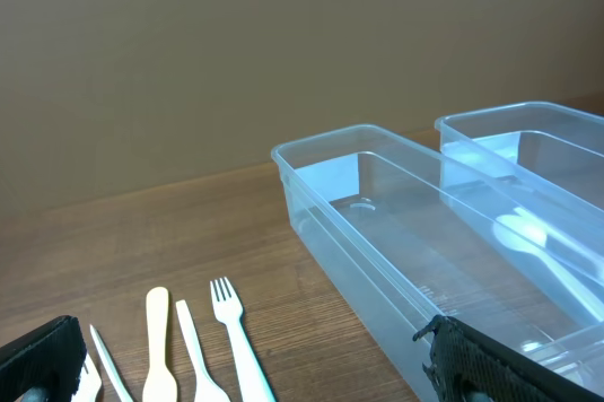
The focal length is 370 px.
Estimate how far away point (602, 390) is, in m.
0.211
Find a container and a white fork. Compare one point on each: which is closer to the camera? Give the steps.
Container: pixel (405, 232), depth ≈ 40.8 cm
White fork: pixel (260, 389), depth ≈ 27.2 cm
Compare the depths: 27.2 < 40.8
Closer to the camera: white fork
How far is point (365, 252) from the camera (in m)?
0.243
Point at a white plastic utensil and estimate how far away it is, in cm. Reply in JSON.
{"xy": [159, 387], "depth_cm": 28.4}
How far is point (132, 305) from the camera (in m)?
0.376
